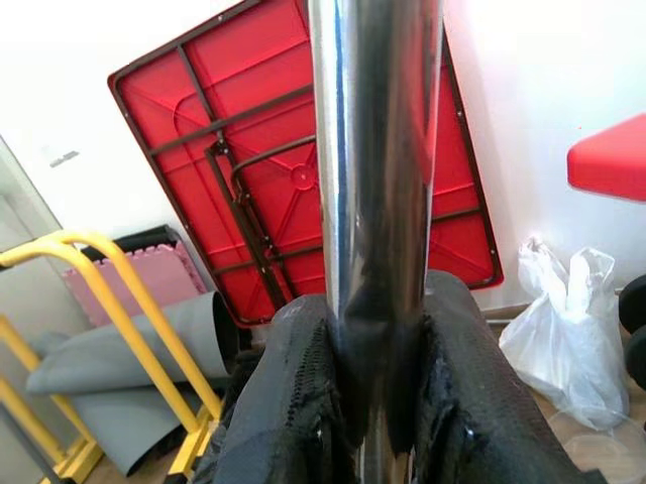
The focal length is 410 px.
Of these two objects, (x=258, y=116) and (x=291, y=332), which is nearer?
(x=291, y=332)

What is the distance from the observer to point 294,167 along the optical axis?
1.08m

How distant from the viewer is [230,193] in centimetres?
110.6

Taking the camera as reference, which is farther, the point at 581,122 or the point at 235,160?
the point at 235,160

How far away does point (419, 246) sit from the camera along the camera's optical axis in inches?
2.50

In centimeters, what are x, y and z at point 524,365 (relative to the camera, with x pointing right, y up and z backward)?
(46.7, -29.6, -95.0)

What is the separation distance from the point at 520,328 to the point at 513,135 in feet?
1.49

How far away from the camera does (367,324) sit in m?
0.07

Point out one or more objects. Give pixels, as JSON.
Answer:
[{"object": "pole", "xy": [368, 151]}]

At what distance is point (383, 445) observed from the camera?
76 millimetres

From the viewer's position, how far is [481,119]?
3.173ft

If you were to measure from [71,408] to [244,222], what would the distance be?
85.7 centimetres

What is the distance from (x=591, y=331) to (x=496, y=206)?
356 millimetres

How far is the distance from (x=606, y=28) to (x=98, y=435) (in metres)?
1.65

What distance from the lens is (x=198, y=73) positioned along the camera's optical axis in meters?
1.04

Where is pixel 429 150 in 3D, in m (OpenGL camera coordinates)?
(0.016, 0.013, -0.062)

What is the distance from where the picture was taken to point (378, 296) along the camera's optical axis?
6.5 cm

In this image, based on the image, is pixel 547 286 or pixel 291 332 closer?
pixel 291 332
